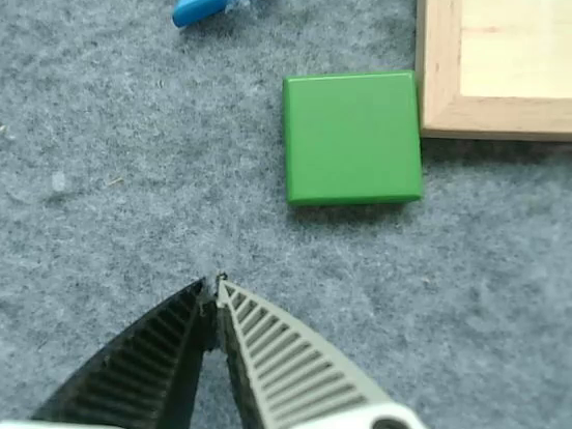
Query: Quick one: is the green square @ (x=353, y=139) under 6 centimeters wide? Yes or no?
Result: Yes.
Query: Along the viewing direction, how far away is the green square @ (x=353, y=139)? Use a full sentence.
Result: The green square @ (x=353, y=139) sits 124 millimeters from the camera.
